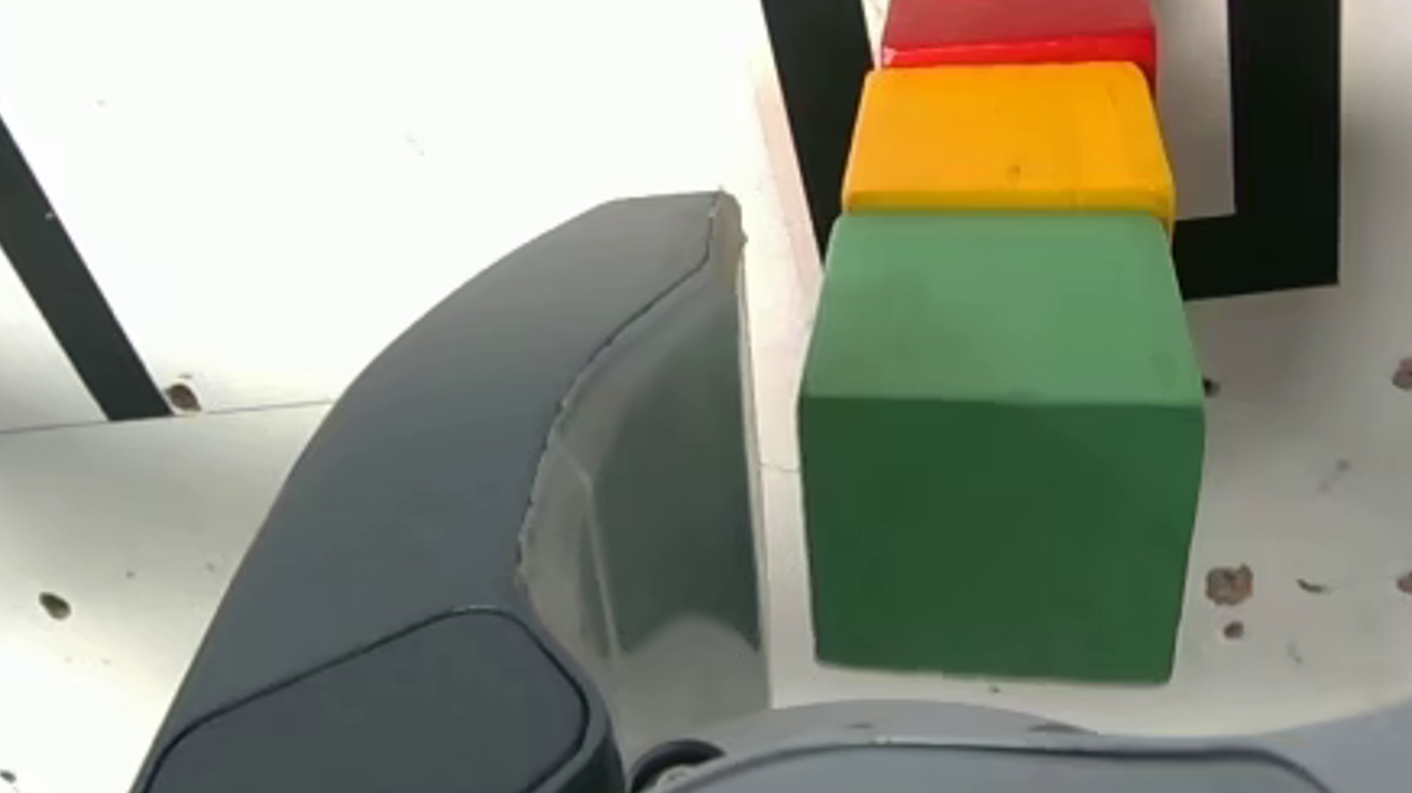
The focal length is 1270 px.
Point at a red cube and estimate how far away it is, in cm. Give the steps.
Position in the image: (1028, 11)
Edge pixels: (893, 2), (1151, 21)
Apparent size = sqrt((1151 - 893)^2 + (21 - 2)^2) = 259 px
Real size ≈ 4.2 cm
Distance from the camera = focal length * real size / apparent size = 1270 * 4.2 / 259 = 20.6 cm
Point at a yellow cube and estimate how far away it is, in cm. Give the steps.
Position in the image: (953, 140)
Edge pixels: (856, 130), (1163, 146)
Apparent size = sqrt((1163 - 856)^2 + (146 - 130)^2) = 307 px
Real size ≈ 4.0 cm
Distance from the camera = focal length * real size / apparent size = 1270 * 4.0 / 307 = 16.5 cm
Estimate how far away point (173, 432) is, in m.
0.316
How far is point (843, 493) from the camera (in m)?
0.132
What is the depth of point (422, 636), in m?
0.074
